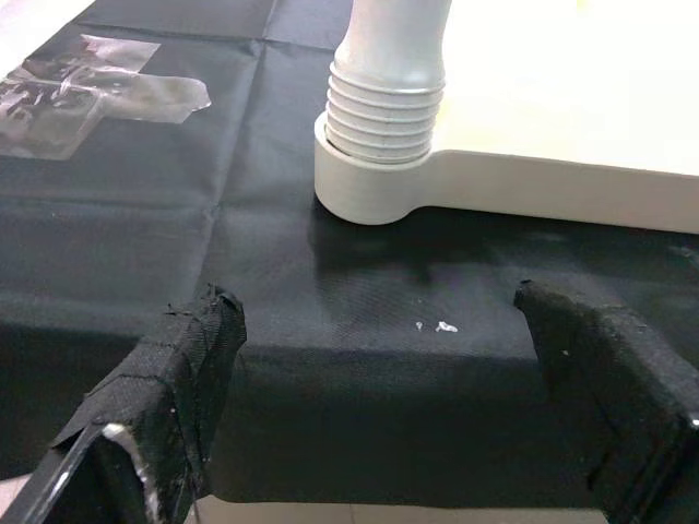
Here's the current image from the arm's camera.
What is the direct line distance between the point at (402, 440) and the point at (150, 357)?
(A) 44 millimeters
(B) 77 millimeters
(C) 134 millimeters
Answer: C
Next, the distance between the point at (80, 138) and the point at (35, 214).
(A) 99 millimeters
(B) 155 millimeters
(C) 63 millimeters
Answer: C
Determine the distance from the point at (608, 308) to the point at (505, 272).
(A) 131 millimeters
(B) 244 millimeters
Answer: A
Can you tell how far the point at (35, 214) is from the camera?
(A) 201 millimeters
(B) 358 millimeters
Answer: A
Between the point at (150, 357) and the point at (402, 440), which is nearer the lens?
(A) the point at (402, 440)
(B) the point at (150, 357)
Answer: B
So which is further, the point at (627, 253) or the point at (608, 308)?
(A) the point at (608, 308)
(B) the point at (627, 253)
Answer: B
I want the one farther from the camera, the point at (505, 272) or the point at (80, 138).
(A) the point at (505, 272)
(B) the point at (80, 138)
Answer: B
